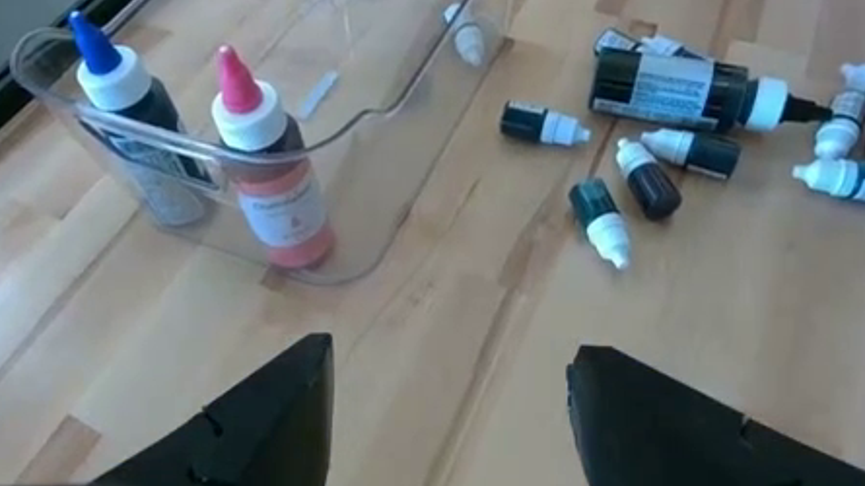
### How much space is there between your fingertips and the red-tipped bottle near (280, 189)? Round it.
0.18 m.

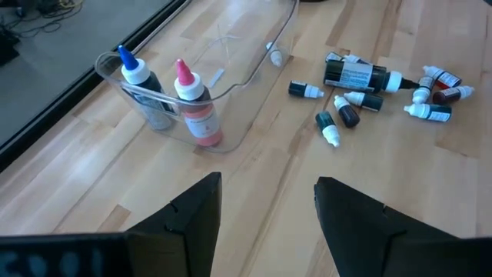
### How much space is there between your fingertips and the red-tipped bottle near (201, 115)? Round it.
0.18 m.

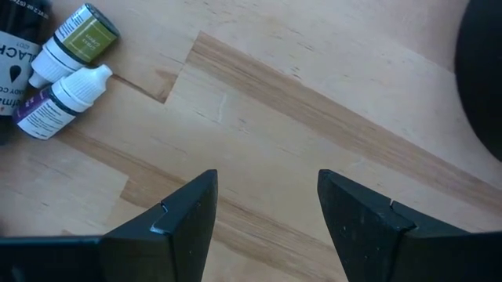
### How much space is there between your fingertips and the white label near (48, 118)? Round it.
0.11 m.

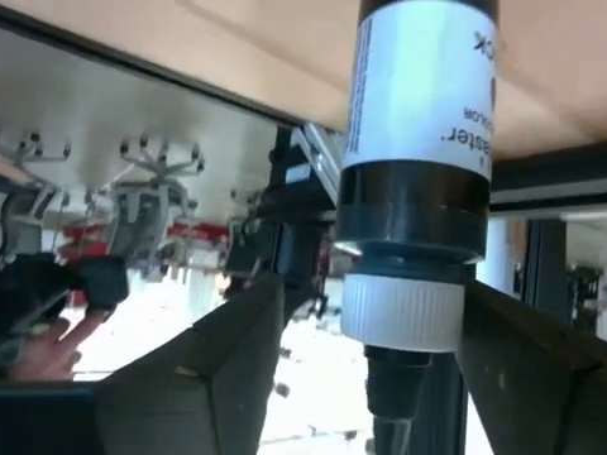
### How much space is there between your fingertips and the printed white label near (425, 68)? Round it.
0.06 m.

